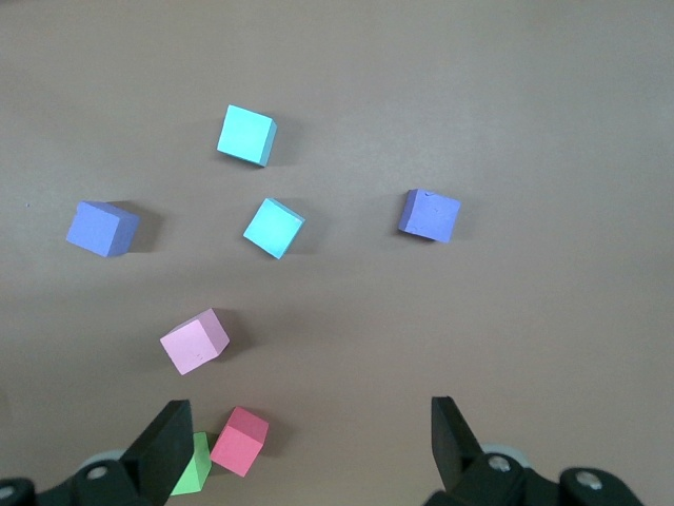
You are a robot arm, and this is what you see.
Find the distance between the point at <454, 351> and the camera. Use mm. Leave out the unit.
633
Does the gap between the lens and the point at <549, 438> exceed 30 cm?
yes
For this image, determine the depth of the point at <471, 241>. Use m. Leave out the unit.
0.612
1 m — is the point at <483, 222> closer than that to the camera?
yes
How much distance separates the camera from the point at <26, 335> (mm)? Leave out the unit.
625
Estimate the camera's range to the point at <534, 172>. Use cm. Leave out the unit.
60.0
